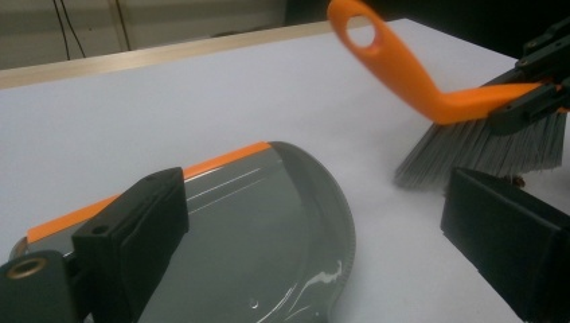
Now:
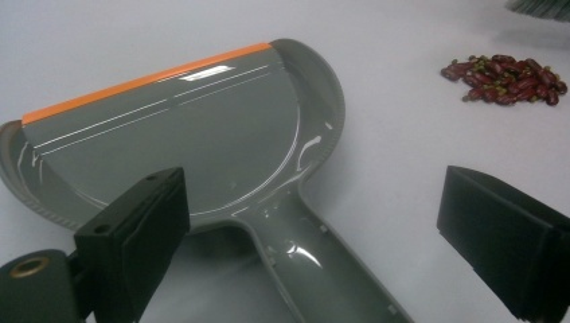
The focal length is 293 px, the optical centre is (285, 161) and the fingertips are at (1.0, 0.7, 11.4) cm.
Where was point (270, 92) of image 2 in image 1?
[276, 193]
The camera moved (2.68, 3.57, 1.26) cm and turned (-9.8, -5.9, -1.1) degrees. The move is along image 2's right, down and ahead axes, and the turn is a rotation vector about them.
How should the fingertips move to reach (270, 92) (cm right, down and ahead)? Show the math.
In image 1: (276, 193)
Lens distortion: small
Corrected for the turn = (276, 193) rotated by (9.8, 5.9, 1.1) degrees = (306, 143)
Parallax in y = 143 - 92 = 51 px
Pixels from centre = 143 - 161 = -18 px
Depth = (focal length · move down - pixels from centre · move ahead) / parallax = (293 · 3.57 - (-18) · 1.26) / 51 = (1046.01 - (-22.68)) / 51 = 1068.69 / 51 = 21.0 cm
Right of the camera = (x - centre x) · depth / focal length = (270 - 285) · 21.0 / 293 = -1.1 cm
Down from the camera = (y - centre y) · depth / focal length = (92 - 161) · 21.0 / 293 = -4.9 cm
Offset = (right, down, depth) - fingertips = (-1.1, -4.9, 21.0) - (1.0, 0.7, 11.4) = (-2.1, -5.6, 9.6) cm
Would closing now pinch that exact spot? no
